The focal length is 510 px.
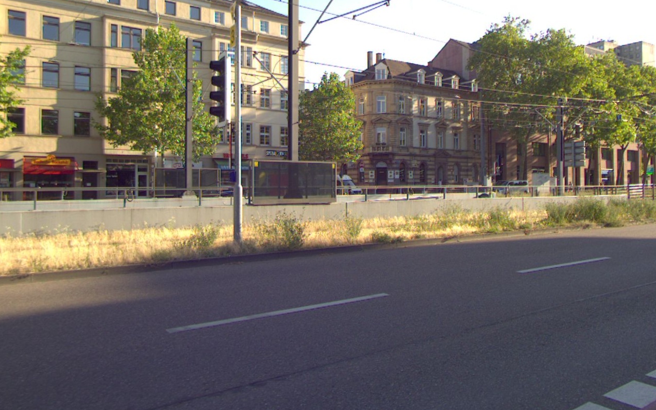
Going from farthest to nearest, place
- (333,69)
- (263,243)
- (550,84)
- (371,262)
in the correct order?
(550,84)
(333,69)
(263,243)
(371,262)

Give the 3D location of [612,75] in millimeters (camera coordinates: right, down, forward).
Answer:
(39183, -17283, 72569)

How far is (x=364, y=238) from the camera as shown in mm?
10818

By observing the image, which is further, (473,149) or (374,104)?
(473,149)

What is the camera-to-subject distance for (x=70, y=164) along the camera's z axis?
37528 mm

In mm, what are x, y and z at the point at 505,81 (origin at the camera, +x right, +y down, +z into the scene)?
(20227, -13704, 59454)

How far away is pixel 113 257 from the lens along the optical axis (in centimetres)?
775

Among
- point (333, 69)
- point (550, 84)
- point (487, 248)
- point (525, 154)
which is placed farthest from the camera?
point (525, 154)

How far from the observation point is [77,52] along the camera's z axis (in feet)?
122

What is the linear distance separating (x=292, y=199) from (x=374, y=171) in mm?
47221

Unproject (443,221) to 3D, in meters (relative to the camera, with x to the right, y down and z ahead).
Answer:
(2.89, 0.39, 13.11)

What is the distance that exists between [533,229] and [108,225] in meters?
11.1

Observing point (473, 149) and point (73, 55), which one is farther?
point (473, 149)

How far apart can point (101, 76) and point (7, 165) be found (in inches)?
365

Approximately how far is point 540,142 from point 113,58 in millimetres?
65448

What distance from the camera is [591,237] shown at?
13113mm

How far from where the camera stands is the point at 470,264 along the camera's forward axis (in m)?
8.82

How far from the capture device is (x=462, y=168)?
69.1 m

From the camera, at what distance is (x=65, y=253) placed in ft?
25.3

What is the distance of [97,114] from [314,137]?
17720mm

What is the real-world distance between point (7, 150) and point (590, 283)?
38.3 metres

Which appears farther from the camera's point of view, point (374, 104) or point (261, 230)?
point (374, 104)

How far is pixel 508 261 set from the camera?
360 inches
